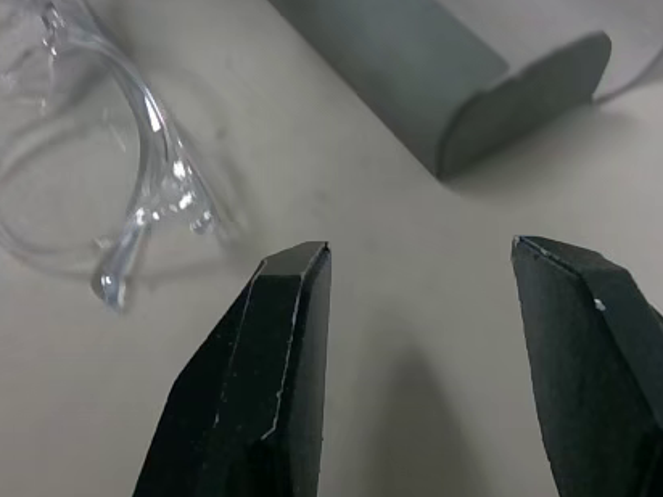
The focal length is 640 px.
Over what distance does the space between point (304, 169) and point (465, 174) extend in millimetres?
40

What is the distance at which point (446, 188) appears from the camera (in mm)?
156

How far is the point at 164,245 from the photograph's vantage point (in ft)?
0.468

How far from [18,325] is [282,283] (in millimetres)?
80

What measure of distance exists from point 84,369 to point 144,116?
0.205ft

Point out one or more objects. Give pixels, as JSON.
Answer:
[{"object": "glasses", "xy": [66, 148]}]

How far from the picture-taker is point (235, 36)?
183mm

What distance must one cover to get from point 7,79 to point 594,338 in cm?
15.0

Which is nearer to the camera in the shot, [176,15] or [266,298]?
[266,298]

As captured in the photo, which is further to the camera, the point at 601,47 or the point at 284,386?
the point at 601,47

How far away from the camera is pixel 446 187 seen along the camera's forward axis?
0.513 feet

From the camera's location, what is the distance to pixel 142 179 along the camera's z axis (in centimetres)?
14.7

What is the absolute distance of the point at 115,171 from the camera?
0.147 m

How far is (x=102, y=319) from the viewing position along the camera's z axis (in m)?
0.134

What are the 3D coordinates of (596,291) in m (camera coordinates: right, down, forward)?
(0.030, 0.005, 0.073)

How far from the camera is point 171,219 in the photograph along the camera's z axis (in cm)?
14.6

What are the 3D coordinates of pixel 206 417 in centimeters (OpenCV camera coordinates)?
(-1.2, 1.6, 6.4)

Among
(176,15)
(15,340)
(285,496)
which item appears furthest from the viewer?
(176,15)
